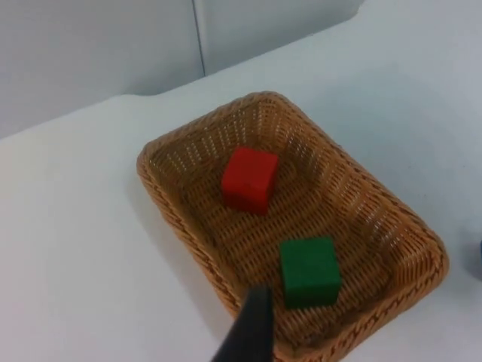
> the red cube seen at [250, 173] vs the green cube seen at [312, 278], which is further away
red cube
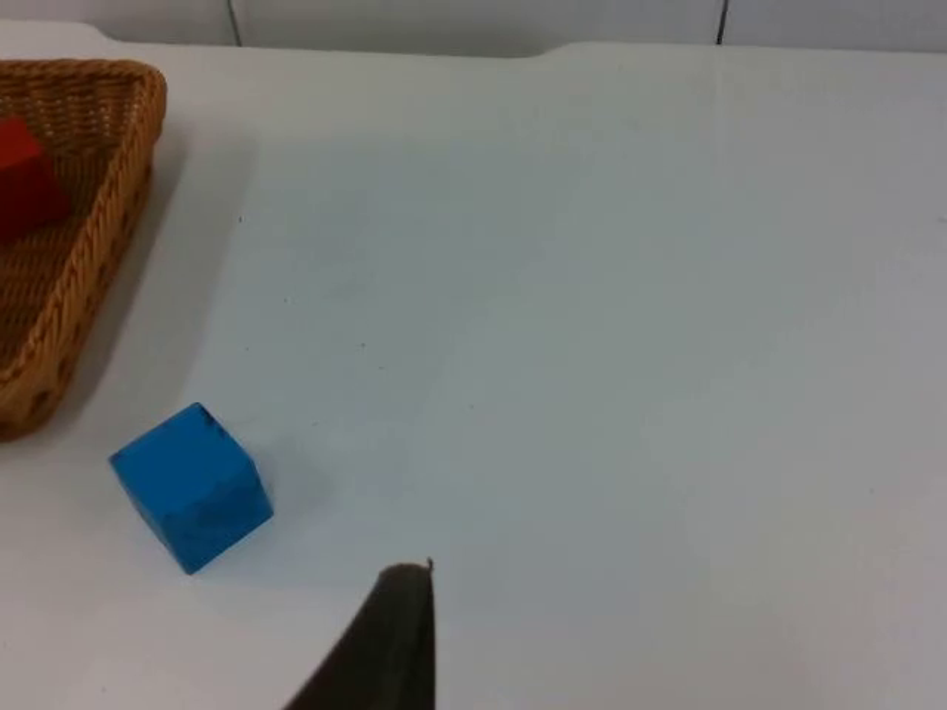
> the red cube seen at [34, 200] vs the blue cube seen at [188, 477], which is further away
red cube
